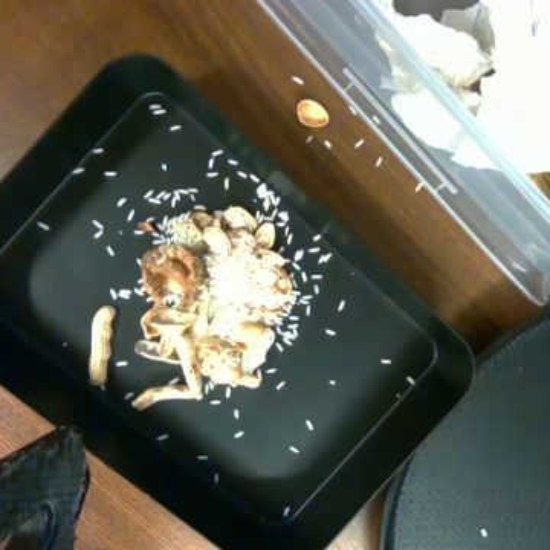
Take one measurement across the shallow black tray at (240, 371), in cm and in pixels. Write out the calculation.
True size ≈ 27.4 cm
Endpoints: (15, 166), (373, 492)
Size in pixels = √((373 − 15)² + (492 − 166)²) = 484 px
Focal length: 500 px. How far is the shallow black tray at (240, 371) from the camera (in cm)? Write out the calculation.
Depth = focal length × true size ÷ size in pixels = 500 × 27.4 ÷ 484 = 28.3 cm
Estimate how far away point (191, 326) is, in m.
0.302
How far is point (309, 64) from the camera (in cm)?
30.5
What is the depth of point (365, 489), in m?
0.306
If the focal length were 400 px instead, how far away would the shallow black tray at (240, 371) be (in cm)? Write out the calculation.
Depth = focal length × true size ÷ size in pixels = 400 × 27.4 ÷ 484 = 22.6 cm
